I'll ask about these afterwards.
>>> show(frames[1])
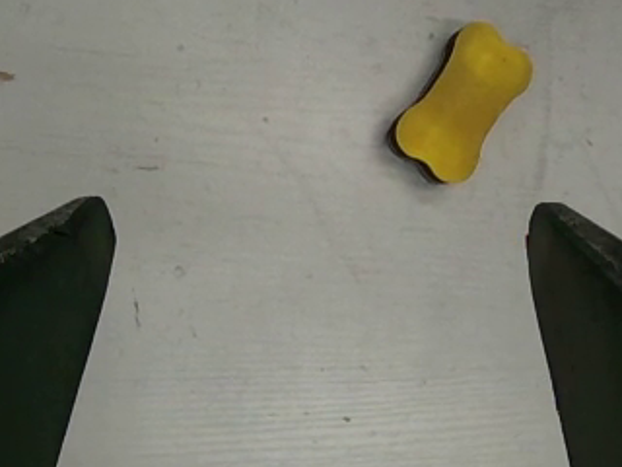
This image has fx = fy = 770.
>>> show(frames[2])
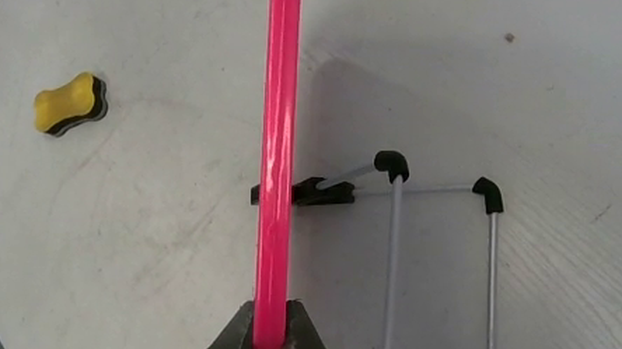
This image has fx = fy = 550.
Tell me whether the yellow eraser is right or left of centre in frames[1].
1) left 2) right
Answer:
2
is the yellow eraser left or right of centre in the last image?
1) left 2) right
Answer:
1
